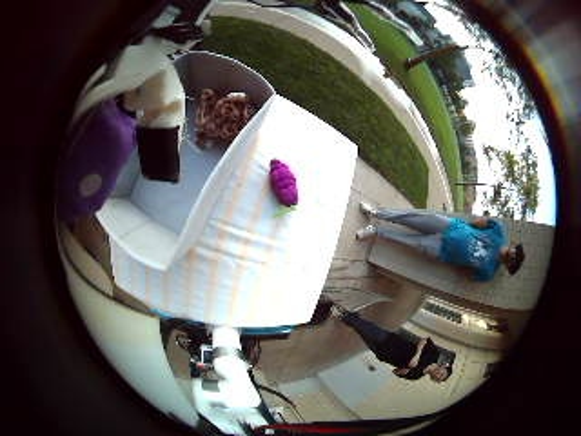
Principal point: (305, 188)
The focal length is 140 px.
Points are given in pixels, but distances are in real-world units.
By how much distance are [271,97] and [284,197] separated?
0.203 meters

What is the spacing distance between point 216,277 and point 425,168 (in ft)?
13.625

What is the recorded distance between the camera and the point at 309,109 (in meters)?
1.238

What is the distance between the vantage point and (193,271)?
0.258 meters

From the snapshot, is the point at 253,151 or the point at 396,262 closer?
the point at 253,151

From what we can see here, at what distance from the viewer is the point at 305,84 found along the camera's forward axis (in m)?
1.204

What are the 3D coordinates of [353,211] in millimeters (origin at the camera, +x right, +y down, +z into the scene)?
(581, 128, 1524)

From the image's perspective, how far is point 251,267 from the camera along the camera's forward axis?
0.328 meters

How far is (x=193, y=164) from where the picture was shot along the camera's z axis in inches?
9.95

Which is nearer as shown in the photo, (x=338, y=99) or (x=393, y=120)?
(x=338, y=99)

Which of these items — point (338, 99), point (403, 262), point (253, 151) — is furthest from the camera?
point (338, 99)

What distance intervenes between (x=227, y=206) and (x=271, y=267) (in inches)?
7.98

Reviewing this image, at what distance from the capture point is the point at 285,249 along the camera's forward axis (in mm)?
373

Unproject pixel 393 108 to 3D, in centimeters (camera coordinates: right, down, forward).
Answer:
(168.7, -172.7, 193.4)

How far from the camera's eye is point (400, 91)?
86.06 inches

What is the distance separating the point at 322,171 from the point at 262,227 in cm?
24.5

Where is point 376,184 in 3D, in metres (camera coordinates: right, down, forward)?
(1.011, -0.221, 1.723)

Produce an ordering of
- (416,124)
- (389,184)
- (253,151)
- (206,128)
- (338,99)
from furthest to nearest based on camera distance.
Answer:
1. (416,124)
2. (389,184)
3. (338,99)
4. (253,151)
5. (206,128)

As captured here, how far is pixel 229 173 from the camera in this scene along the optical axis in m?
0.270

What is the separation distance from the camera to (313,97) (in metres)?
1.248

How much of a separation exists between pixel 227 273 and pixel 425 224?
163.2cm

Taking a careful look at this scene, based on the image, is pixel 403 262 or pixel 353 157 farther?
pixel 403 262

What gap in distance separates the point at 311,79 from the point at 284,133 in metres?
1.483
